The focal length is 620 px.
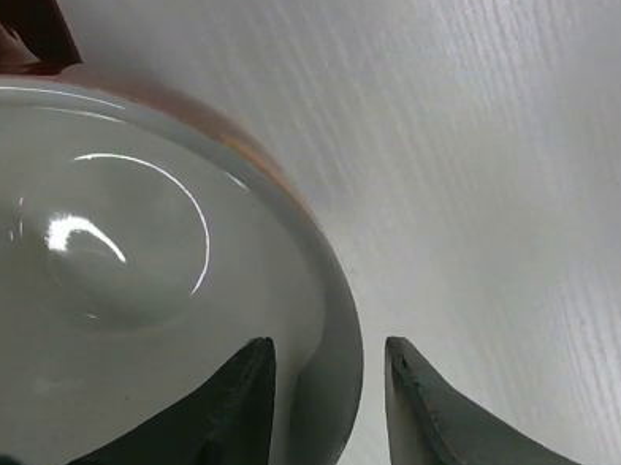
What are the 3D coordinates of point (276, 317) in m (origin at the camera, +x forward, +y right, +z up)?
(0.148, -0.008, -0.020)

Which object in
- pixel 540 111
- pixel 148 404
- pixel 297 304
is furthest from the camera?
pixel 540 111

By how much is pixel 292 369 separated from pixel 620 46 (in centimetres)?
13.5

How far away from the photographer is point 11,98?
89mm

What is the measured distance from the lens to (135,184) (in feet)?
0.55

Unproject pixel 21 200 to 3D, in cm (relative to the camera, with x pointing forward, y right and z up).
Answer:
(16.2, -7.5, 0.8)

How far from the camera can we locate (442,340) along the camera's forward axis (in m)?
0.21

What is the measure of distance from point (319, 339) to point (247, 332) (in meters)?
0.05

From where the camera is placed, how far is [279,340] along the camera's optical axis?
0.14 meters

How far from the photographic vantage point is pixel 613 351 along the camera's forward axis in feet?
0.73

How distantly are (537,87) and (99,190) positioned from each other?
0.13 metres

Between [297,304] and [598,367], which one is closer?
[297,304]

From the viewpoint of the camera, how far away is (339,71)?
0.17 m

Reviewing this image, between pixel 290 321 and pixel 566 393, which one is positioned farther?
pixel 566 393

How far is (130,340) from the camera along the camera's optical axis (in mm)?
179

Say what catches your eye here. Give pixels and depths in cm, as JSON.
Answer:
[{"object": "dark red cup", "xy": [48, 258], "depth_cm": 17.3}]

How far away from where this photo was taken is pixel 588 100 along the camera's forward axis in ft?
0.61

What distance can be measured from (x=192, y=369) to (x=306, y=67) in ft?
0.29
